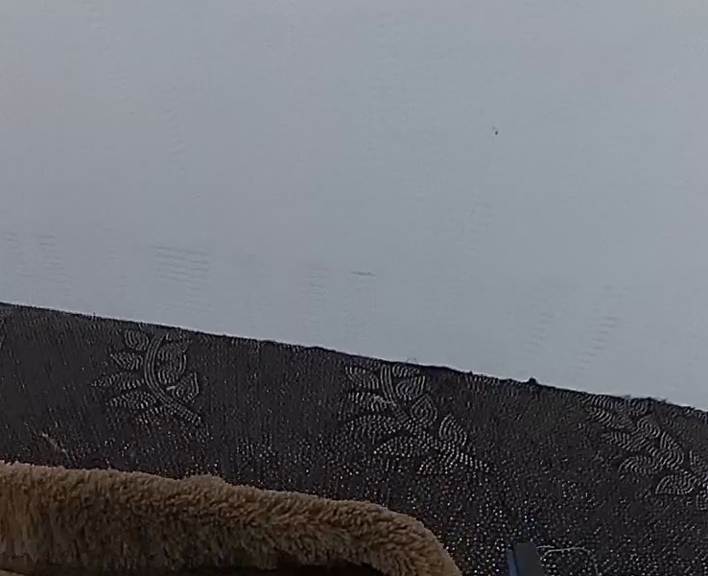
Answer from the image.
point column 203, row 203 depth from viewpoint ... 391 mm
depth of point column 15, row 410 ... 318 mm
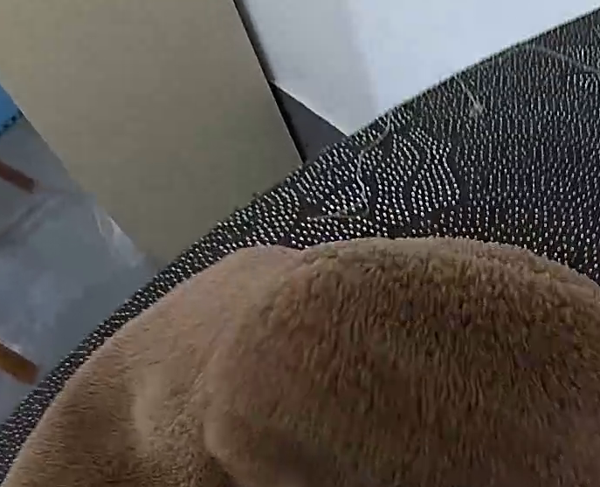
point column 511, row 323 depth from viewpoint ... 88 mm
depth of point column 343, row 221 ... 208 mm
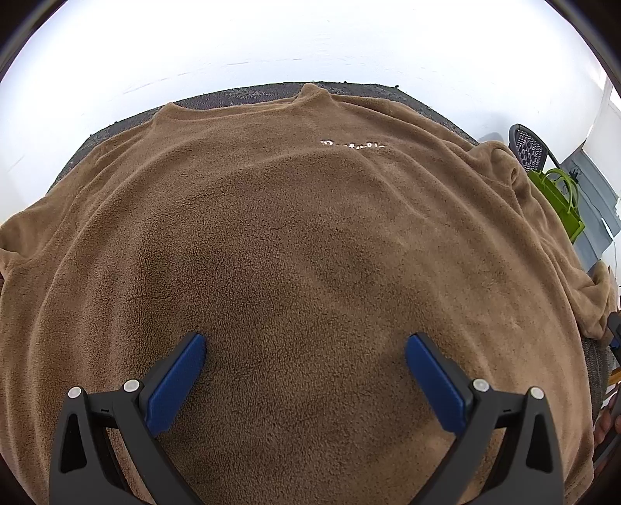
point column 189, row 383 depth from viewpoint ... 85 mm
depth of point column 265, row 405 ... 95 mm
